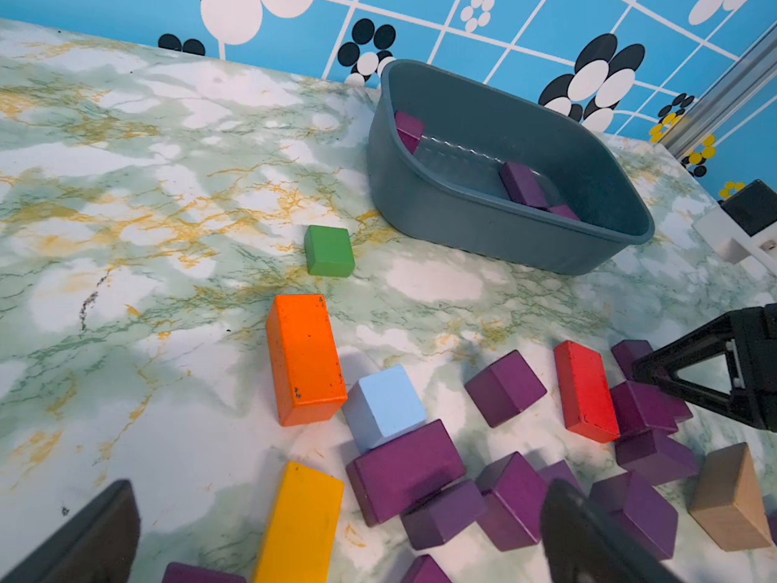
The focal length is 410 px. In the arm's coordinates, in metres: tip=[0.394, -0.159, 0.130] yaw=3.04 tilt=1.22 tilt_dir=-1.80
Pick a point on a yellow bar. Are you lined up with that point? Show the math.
Yellow bar: pixel (297, 560)
Spot straight below the gripper: (245, 571)
Gap right in the image ≈ 0.020 m
Gap up in the image ≈ 0.004 m
Image right, in the arm's axes = (cos(yaw), sin(yaw)) = (cos(3.04), sin(3.04)) = (-0.995, 0.101)
Image up, in the arm's axes = (-sin(yaw), cos(yaw)) = (-0.101, -0.995)
Move = gap right * image right + gap up * image up = 0.020 * (-0.995, 0.101) + 0.004 * (-0.101, -0.995) = (-0.020, -0.002) m
Goal = tip + move = (0.394, -0.159) + (-0.020, -0.002) = (0.374, -0.161) m
Length of the move = sqrt((-0.020)^2 + (-0.002)^2) = 0.02010 m
Lined up (within 0.02 m)? 0.02010 >= 0.02, so no
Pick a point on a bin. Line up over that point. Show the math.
Bin: pixel (457, 213)
Spot straight below the gripper: (245, 571)
Gap right in the image ≈ 0.118 m
Gap up in the image ≈ 0.203 m
Image right, in the arm's axes = (cos(yaw), sin(yaw)) = (cos(3.04), sin(3.04)) = (-0.995, 0.101)
Image up, in the arm's axes = (-sin(yaw), cos(yaw)) = (-0.101, -0.995)
Move = gap right * image right + gap up * image up = 0.118 * (-0.995, 0.101) + 0.203 * (-0.101, -0.995) = (-0.138, -0.190) m
Goal = tip + move = (0.394, -0.159) + (-0.138, -0.190) = (0.256, -0.349) m
Length of the move = sqrt((-0.138)^2 + (-0.190)^2) = 0.235 m
Lined up before moving (within 0.02 m)? 0.235 >= 0.02, so no
